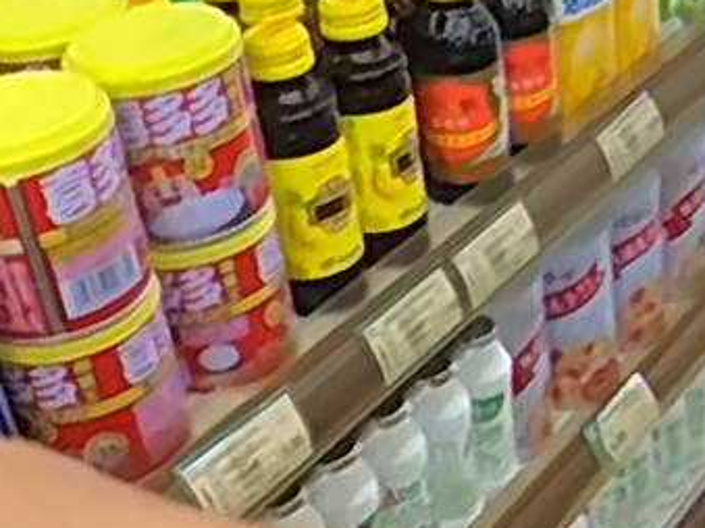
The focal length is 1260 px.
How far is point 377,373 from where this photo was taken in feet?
1.818

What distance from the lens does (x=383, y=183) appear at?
563mm

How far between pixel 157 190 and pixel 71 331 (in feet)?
0.203

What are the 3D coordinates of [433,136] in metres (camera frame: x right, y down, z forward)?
(0.039, -0.062, 0.607)

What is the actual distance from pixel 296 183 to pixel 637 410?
1.184ft

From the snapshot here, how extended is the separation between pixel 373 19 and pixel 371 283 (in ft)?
0.395

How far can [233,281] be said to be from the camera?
0.499 m

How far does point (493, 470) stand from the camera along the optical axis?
70.6cm

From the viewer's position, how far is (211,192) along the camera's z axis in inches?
18.77

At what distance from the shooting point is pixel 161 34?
1.544 ft

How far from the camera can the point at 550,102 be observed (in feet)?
2.076

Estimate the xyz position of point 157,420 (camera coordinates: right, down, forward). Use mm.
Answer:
(-73, 59, 477)

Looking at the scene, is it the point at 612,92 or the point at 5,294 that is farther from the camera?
the point at 612,92

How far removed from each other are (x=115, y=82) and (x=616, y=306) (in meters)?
0.429

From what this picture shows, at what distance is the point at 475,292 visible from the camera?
1.972 feet

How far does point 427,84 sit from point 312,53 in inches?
3.63

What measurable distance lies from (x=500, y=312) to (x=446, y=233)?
9.8 centimetres

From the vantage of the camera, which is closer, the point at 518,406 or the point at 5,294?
the point at 5,294

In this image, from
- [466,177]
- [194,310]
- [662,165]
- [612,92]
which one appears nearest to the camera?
[194,310]

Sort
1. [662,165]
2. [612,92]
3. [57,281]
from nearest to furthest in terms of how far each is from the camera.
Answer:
[57,281]
[612,92]
[662,165]

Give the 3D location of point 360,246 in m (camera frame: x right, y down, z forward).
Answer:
(0.004, -0.008, 0.556)

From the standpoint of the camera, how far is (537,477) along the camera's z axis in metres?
0.747

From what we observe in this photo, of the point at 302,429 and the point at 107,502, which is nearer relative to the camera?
the point at 107,502
